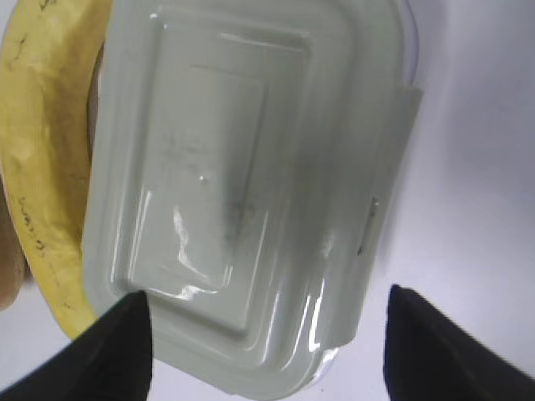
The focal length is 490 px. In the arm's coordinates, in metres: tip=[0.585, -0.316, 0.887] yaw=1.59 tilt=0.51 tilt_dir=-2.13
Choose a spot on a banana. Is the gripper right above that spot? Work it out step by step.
Banana: pixel (54, 37)
Where the gripper would land: (309, 289)
Offset right in the image ≈ -0.125 m
Offset up in the image ≈ 0.088 m
Image right, in the arm's axes = (cos(yaw), sin(yaw)) = (cos(1.59), sin(1.59)) = (-0.019, 1.000)
Image up, in the arm's axes = (-sin(yaw), cos(yaw)) = (-1.000, -0.019)
Move = offset right × image right + offset up × image up = -0.125 × (-0.019, 1.000) + 0.088 × (-1.000, -0.019) = (-0.086, -0.127) m
Target = tip + move = (0.585, -0.316) + (-0.086, -0.127) = (0.499, -0.443) m
Distance to move = √((-0.086)² + (-0.127)²) = 0.153 m
Lined up (within 0.02 m)? 0.153 ≥ 0.02, so no
